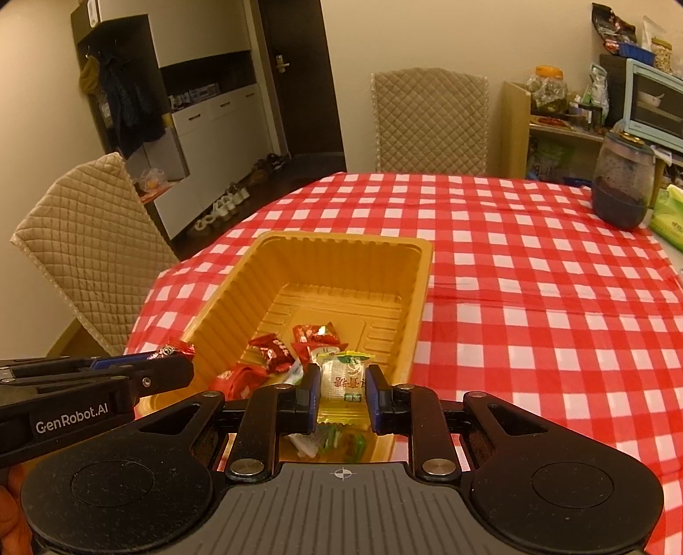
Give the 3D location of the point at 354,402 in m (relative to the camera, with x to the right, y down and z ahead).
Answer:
(0.005, 0.050, 0.126)

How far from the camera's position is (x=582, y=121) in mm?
829

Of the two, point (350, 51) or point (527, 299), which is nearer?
point (527, 299)

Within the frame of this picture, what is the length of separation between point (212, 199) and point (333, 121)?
1.410 metres

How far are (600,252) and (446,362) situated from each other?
1.125 ft

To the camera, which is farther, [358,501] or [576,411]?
[576,411]

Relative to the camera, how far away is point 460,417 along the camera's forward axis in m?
0.084

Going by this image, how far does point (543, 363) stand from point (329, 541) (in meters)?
0.323

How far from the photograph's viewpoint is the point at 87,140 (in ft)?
5.070

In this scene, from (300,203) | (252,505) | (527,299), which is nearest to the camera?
(252,505)

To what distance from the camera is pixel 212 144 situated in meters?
2.305

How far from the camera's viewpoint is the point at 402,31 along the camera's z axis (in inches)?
42.00

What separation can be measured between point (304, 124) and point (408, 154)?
7.513 ft

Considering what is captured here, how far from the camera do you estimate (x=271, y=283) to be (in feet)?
1.342

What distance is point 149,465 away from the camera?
4.9 cm

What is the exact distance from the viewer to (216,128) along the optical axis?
2.317 m

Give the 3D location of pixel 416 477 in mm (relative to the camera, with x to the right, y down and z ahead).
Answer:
(15, 39, 54)

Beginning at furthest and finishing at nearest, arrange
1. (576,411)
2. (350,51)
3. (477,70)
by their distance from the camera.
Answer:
(350,51)
(477,70)
(576,411)

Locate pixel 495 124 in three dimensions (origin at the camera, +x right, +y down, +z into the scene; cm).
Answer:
(65.5, -66.2, 118.1)

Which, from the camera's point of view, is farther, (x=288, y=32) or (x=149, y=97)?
(x=288, y=32)

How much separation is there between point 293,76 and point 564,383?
131.74 inches

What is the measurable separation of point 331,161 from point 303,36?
1.328 metres

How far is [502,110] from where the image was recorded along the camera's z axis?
112.0 centimetres
